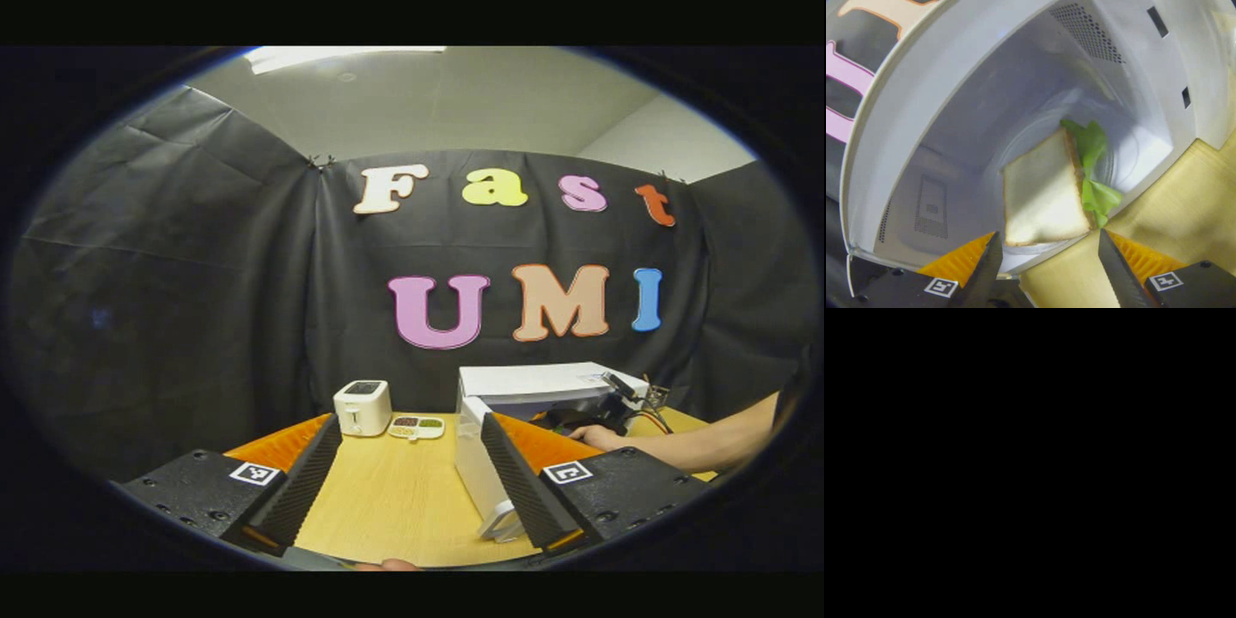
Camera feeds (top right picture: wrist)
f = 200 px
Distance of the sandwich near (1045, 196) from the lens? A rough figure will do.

7 inches.

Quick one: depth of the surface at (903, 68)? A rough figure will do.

About 2 inches from the camera.

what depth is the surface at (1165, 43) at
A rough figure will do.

I'd estimate 3 inches.

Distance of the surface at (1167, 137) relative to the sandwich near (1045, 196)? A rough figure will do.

That's roughly 5 inches.

